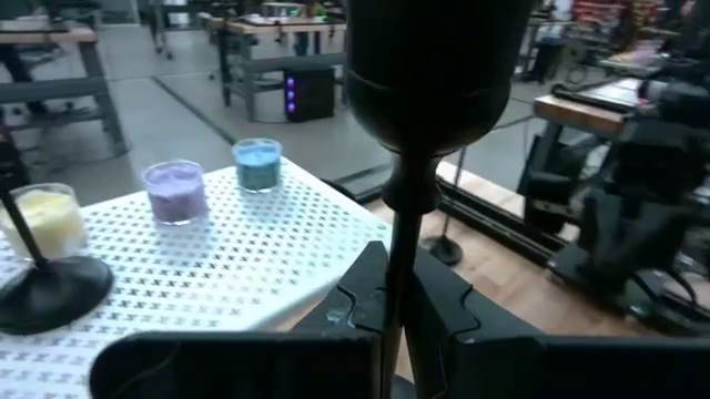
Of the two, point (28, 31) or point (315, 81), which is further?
point (315, 81)

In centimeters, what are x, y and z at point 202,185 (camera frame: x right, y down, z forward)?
(-14.9, -1.6, 34.5)

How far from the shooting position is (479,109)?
66mm

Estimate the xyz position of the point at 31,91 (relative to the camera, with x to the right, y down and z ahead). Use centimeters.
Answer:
(-208.0, -70.9, 226.7)

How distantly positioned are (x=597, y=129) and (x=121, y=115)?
3.838m

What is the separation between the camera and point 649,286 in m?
0.503

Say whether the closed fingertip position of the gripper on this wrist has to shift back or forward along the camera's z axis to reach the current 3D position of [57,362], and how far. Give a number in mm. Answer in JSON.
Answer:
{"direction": "forward", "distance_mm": 108}

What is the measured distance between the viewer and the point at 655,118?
1.110 ft

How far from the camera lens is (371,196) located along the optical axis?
2.256 feet

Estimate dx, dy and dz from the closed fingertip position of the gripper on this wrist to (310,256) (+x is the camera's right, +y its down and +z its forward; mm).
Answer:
(-52, 29, 209)

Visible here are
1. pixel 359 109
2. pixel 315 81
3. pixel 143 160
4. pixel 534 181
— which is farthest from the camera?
pixel 315 81

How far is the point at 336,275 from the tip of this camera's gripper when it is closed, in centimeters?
19.7

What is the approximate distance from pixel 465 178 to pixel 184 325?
0.650 metres

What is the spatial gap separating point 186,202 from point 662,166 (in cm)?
42.0

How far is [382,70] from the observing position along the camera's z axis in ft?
0.210

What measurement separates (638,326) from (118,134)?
3202 millimetres

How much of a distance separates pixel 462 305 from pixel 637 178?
0.345m

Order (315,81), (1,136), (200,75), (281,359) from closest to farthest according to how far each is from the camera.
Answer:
(281,359) < (1,136) < (315,81) < (200,75)

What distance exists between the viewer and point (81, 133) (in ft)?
9.211

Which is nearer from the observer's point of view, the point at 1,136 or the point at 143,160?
the point at 1,136

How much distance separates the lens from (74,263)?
27.0 centimetres

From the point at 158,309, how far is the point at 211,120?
351.9 cm

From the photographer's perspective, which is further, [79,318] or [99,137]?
[99,137]

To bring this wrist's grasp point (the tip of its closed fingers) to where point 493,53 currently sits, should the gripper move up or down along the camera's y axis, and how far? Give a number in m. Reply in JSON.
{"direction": "up", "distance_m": 0.045}

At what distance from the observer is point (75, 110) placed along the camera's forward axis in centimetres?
266.4

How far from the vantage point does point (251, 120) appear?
349.6cm

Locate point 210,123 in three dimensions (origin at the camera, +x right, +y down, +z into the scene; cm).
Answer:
(-137.9, -73.8, 334.5)
